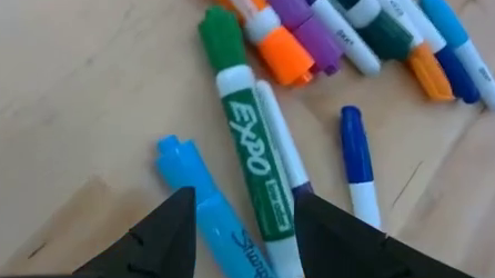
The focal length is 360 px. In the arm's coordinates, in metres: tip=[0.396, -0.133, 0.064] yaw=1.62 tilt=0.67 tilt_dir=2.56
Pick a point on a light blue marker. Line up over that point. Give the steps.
Light blue marker: pixel (220, 228)
Going straight down, the gripper lands at: (209, 205)
Offset right in the image ≈ 0.005 m
Offset up in the image ≈ -0.009 m
Image right, in the arm's axes = (cos(yaw), sin(yaw)) = (cos(1.62), sin(1.62)) = (-0.049, 0.999)
Image up, in the arm's axes = (-sin(yaw), cos(yaw)) = (-0.999, -0.049)
Move = offset right × image right + offset up × image up = 0.005 × (-0.049, 0.999) + (-0.009) × (-0.999, -0.049) = (0.009, 0.005) m
Target = tip + move = (0.396, -0.133) + (0.009, 0.005) = (0.405, -0.128) m
Distance to move = √(0.009² + 0.005²) = 0.010 m
Lined up before the move (within 0.02 m)? 0.010 < 0.02, so yes
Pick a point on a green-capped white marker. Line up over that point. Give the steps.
Green-capped white marker: pixel (250, 156)
Going straight down, the gripper lands at: (209, 205)
Offset right in the image ≈ 0.018 m
Offset up in the image ≈ 0.020 m
Image right, in the arm's axes = (cos(yaw), sin(yaw)) = (cos(1.62), sin(1.62)) = (-0.049, 0.999)
Image up, in the arm's axes = (-sin(yaw), cos(yaw)) = (-0.999, -0.049)
Move = offset right × image right + offset up × image up = 0.018 × (-0.049, 0.999) + 0.020 × (-0.999, -0.049) = (-0.021, 0.017) m
Target = tip + move = (0.396, -0.133) + (-0.021, 0.017) = (0.375, -0.116) m
Distance to move = √((-0.021)² + 0.017²) = 0.027 m
Lined up before the move (within 0.02 m)? 0.027 ≥ 0.02, so no
